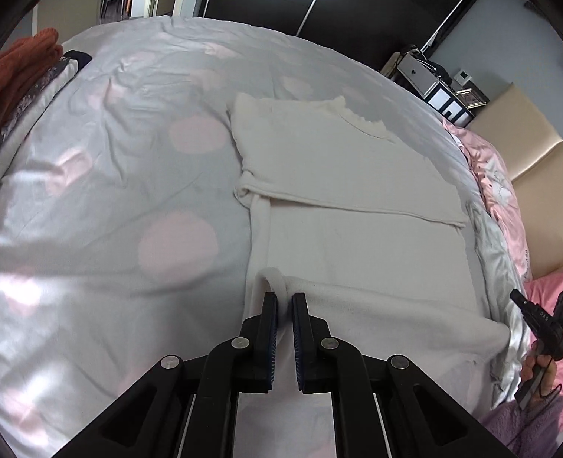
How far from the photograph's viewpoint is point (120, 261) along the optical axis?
15.7 cm

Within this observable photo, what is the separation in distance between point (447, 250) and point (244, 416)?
0.37 metres

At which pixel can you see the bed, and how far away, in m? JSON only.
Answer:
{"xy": [98, 210], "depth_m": 0.165}

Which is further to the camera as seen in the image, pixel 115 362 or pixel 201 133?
pixel 201 133

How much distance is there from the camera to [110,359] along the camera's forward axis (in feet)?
0.39

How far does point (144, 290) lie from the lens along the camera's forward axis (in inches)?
6.10

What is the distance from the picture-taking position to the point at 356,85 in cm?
48.9

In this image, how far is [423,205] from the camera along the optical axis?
0.33 meters

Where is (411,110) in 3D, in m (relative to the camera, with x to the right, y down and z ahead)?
(0.406, -0.379, 0.567)

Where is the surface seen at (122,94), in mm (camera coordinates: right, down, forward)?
(-235, -203, 235)

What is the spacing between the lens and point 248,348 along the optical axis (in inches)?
2.87

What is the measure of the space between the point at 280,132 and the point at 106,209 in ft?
0.73

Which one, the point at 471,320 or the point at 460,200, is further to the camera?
the point at 460,200

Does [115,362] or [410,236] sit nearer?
[115,362]

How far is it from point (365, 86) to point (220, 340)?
65.6cm

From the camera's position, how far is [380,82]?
1.998ft

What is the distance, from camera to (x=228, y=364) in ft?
0.21

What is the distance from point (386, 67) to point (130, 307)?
1844 millimetres
